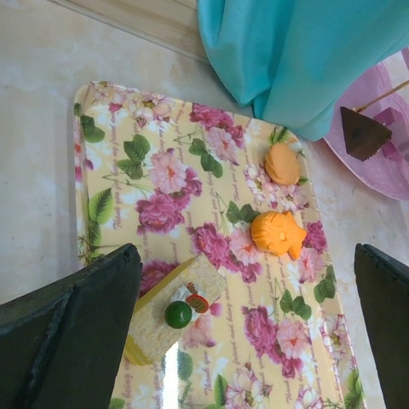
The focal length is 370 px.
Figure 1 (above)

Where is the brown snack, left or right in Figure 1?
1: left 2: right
2: right

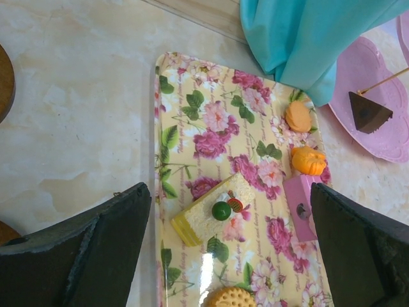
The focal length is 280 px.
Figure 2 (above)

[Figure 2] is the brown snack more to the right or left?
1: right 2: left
1: right

